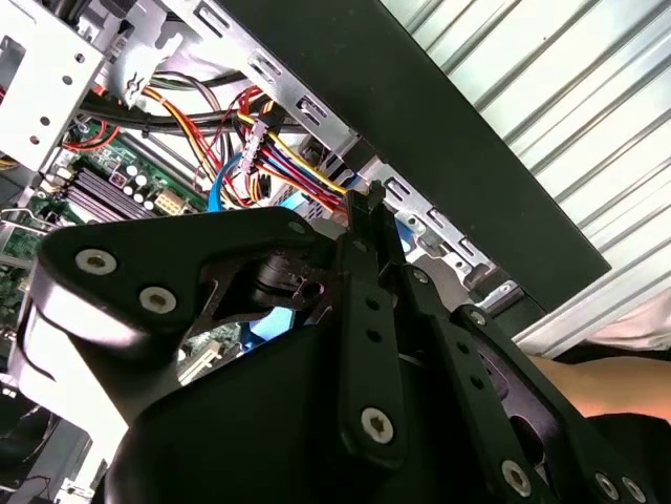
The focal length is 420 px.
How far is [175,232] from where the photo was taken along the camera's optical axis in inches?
3.46

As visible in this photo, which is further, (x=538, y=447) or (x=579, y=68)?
(x=579, y=68)

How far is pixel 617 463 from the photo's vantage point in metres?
0.087

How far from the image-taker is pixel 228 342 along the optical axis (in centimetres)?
42.5

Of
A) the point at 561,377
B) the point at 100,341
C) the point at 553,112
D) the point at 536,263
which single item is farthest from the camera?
the point at 561,377

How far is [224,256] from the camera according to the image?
91 millimetres

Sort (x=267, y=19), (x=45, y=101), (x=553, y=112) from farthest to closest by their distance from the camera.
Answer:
(x=553, y=112), (x=45, y=101), (x=267, y=19)

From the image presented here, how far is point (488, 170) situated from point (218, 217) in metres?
0.112

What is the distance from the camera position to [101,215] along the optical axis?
33.6cm

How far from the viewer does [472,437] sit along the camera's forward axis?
0.231 ft

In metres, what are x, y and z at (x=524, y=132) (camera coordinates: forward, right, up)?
(0.336, 0.155, 0.096)

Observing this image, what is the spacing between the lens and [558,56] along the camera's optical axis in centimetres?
30.5

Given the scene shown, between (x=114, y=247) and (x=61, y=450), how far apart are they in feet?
1.261

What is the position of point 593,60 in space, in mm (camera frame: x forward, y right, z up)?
(307, 195, 142)

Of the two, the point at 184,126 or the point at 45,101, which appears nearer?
the point at 45,101

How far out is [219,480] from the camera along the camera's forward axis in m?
0.054

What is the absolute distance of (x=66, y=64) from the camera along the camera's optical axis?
148 millimetres

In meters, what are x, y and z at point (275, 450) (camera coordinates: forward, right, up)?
(0.062, -0.009, -0.030)

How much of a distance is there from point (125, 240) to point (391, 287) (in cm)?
7.5

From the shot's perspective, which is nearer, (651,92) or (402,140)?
(402,140)

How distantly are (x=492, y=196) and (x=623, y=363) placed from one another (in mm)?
448

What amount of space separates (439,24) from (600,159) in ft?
0.600

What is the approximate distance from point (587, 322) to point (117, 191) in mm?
483
